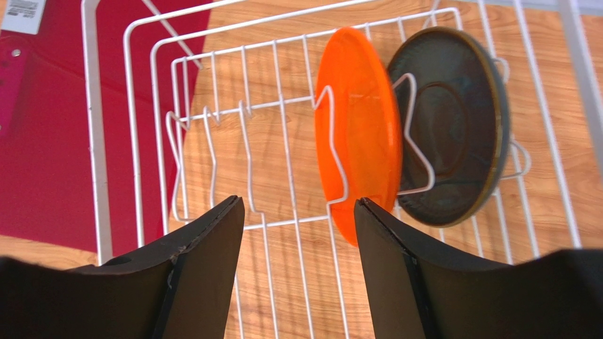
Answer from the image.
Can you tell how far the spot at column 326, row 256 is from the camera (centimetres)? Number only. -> 28.7
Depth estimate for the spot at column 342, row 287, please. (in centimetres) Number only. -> 28.2
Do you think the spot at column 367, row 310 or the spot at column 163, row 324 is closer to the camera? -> spot at column 163, row 324
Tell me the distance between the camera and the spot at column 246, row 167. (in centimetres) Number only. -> 30.5
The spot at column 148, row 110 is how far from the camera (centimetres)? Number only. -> 32.1
